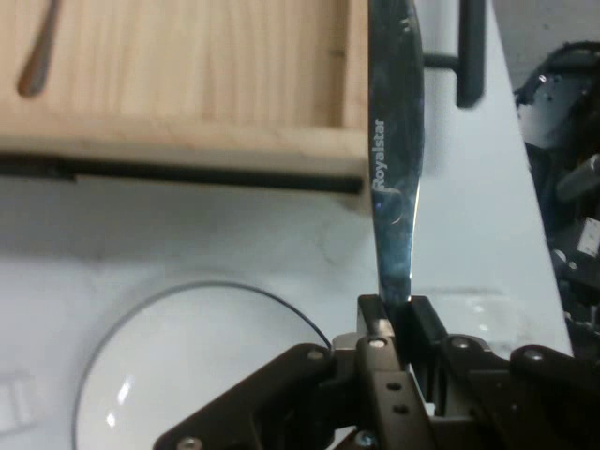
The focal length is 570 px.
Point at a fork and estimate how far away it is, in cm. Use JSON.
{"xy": [37, 56], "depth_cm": 43.2}
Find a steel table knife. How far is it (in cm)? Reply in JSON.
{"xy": [394, 159], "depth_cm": 17.2}
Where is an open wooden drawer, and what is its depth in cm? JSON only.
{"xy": [188, 141], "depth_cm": 29.7}
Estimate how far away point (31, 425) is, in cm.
38.0
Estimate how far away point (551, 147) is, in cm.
78.9
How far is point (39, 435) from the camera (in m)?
0.379
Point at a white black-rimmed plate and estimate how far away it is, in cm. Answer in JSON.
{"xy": [188, 375], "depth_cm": 37.7}
